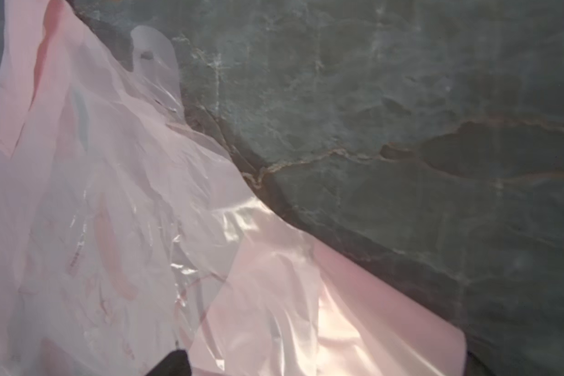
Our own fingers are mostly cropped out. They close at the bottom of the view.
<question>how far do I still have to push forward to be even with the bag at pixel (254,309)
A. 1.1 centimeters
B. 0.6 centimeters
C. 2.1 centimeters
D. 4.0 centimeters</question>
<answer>D</answer>
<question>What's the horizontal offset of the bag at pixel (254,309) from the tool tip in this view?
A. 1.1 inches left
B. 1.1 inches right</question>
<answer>A</answer>
